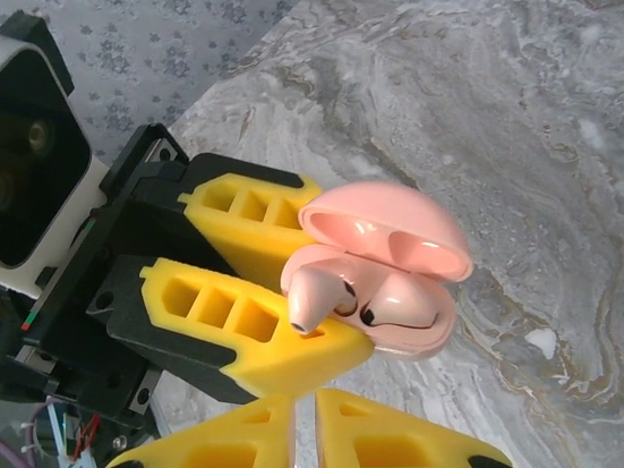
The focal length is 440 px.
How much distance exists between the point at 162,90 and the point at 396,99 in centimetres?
36.8

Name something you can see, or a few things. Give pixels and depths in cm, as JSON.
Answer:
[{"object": "case", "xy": [383, 277], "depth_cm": 11.5}]

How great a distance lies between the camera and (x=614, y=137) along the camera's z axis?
36.0cm

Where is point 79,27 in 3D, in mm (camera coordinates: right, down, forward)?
(-292, -259, 547)

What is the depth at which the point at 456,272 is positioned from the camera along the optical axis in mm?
111

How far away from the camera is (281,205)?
0.135m

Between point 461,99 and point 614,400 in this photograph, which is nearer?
point 614,400

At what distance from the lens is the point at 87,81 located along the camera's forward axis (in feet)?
1.930

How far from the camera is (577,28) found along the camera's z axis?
0.420m

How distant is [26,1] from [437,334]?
1.997 ft

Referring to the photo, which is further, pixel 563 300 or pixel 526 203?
pixel 526 203

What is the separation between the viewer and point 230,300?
125 mm

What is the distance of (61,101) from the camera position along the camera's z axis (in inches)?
4.68

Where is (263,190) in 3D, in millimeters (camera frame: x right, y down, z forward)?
(-15, -13, 138)

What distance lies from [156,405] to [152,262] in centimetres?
35.8

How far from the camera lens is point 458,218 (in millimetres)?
386

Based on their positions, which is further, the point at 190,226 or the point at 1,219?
the point at 190,226

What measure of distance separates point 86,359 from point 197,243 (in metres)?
0.050
